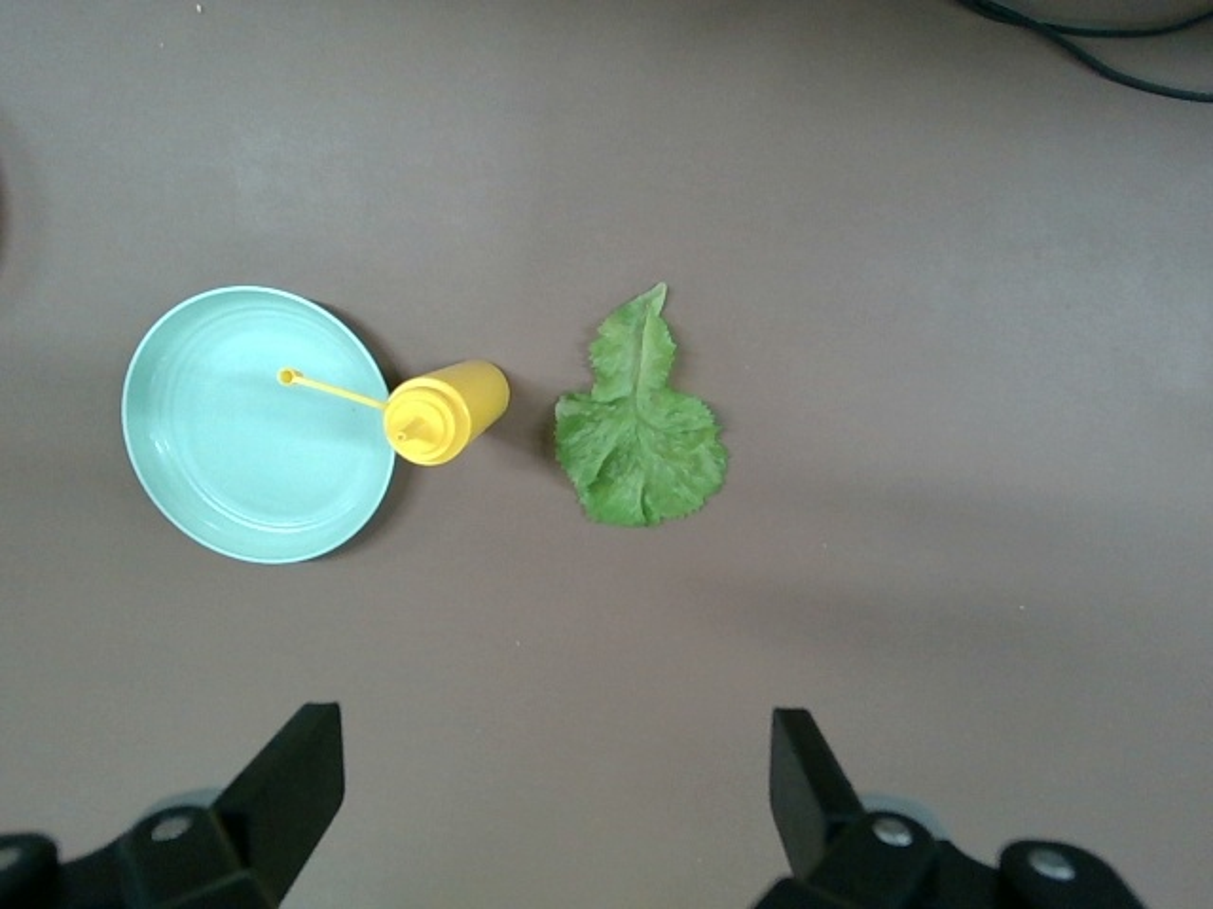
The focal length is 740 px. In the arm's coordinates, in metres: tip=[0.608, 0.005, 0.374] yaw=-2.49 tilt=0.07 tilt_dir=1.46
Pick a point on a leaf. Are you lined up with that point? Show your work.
Leaf: pixel (641, 455)
Spot straight below the gripper: (616, 455)
Gap right in the image ≈ 0.018 m
Gap up in the image ≈ 0.000 m
Image right, in the arm's axes = (cos(yaw), sin(yaw)) = (cos(-2.49), sin(-2.49)) = (-0.795, -0.606)
Image up, in the arm's axes = (-sin(yaw), cos(yaw)) = (0.606, -0.795)
Move = gap right * image right + gap up * image up = 0.018 * (-0.795, -0.606) + 0.000 * (0.606, -0.795) = (-0.014, -0.011) m
Goal = tip + move = (0.608, 0.005) + (-0.014, -0.011) = (0.594, -0.006) m
Distance to move = sqrt((-0.014)^2 + (-0.011)^2) = 0.018 m
Lined up (within 0.02 m)? 0.018 < 0.02, so yes
